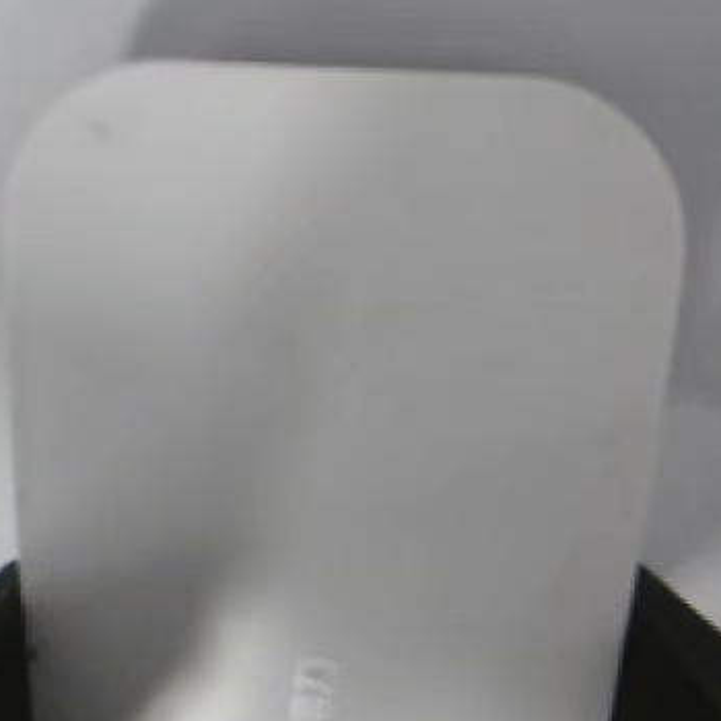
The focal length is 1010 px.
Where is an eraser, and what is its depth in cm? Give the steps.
Position in the image: (338, 363)
Edge pixels: (19, 500), (647, 500)
Size in pixels = 647 - 19 = 628 px
Actual size ≈ 6.3 cm
Distance = focal length * actual size / size in pixels = 1010 * 6.3 / 628 = 10.1 cm
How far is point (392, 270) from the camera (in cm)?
9.4
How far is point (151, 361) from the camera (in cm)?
9.7
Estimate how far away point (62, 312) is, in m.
0.10
